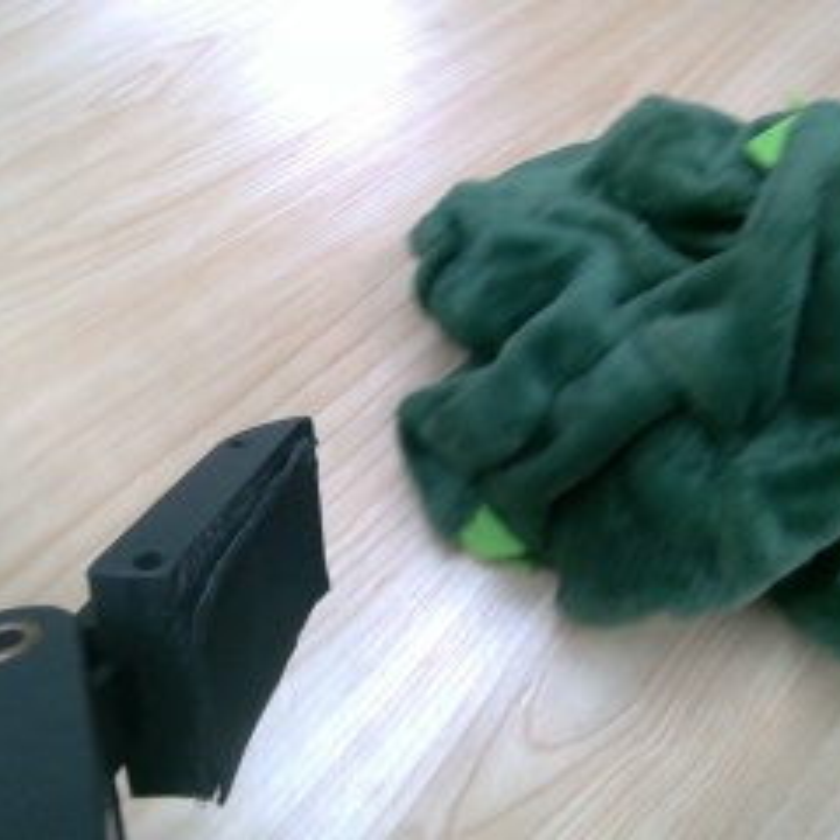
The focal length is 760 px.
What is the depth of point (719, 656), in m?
0.198
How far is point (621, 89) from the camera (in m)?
0.302
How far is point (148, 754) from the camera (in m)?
0.069
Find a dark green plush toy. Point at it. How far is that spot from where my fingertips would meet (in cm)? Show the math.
Where the fingertips would meet: pixel (576, 470), depth ~ 11.4 cm
Dark green plush toy: pixel (694, 285), depth ~ 17.9 cm
Ahead = object depth - fingertip depth = 17.9 - 11.4 = 6.5 cm
Right of the fingertips ~ 3.4 cm
Down from the fingertips ~ -3.9 cm
Total distance = sqrt(ahead**2 + right**2 + down**2) = sqrt(6.5**2 + 3.4**2 + (-3.9)**2) = 8.3 cm
